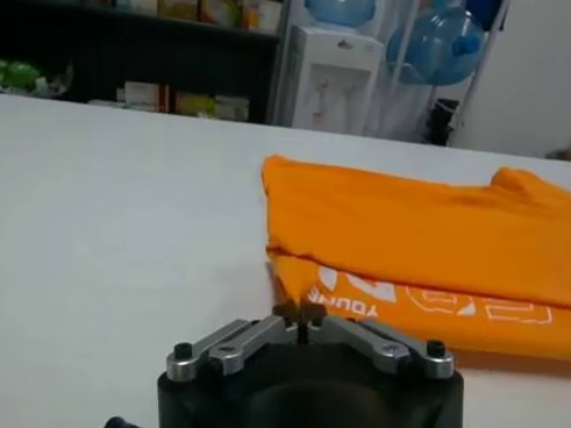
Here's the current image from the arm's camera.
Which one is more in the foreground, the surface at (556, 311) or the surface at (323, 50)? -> surface at (556, 311)
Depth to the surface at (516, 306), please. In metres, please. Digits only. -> 0.305
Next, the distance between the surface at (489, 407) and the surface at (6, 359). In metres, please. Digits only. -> 0.273
